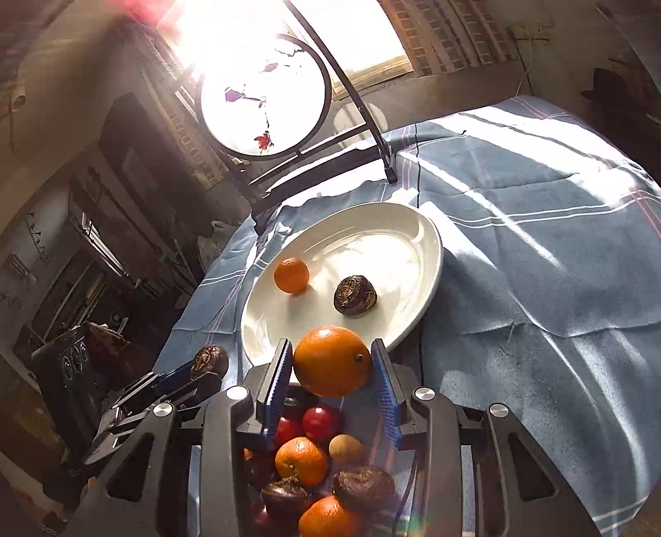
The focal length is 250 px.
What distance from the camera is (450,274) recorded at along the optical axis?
23.0cm

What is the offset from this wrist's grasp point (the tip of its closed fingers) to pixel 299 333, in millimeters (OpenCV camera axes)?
(-39, 24, 160)

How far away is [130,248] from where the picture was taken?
2029 millimetres

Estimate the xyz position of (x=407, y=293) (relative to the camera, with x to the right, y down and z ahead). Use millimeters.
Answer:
(74, 11, 242)

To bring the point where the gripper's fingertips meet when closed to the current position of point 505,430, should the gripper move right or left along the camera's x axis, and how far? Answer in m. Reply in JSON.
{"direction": "right", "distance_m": 0.051}

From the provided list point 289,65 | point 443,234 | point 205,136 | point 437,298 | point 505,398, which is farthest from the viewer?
point 205,136

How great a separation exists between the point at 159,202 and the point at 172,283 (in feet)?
3.654

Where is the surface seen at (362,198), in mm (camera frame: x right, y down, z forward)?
(57, -156, 459)

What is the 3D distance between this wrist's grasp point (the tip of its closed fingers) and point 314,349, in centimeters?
2.1

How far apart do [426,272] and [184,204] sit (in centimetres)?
176.4

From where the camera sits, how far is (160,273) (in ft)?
7.374

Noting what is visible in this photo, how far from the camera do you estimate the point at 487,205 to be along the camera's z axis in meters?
0.271

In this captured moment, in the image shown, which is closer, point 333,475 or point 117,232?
point 333,475

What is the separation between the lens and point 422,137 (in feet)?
1.647

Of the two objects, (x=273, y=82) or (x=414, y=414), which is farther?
(x=273, y=82)

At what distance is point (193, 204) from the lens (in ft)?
4.987

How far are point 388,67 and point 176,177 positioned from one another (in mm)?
1455

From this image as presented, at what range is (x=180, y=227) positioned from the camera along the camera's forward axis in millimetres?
1614

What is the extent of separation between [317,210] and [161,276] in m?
2.521

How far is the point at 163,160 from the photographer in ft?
4.292

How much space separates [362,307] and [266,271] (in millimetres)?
181

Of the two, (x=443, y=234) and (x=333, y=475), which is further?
(x=443, y=234)

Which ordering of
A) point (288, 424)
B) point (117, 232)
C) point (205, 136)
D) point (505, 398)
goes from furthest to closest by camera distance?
point (117, 232) > point (205, 136) > point (288, 424) > point (505, 398)

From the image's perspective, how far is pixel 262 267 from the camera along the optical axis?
0.447 meters

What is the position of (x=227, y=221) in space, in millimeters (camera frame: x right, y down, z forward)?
(-684, -392, 1537)

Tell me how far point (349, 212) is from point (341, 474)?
12.77 inches

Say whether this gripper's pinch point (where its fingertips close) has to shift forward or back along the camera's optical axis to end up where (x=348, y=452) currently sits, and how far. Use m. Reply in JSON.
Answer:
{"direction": "forward", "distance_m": 0.024}
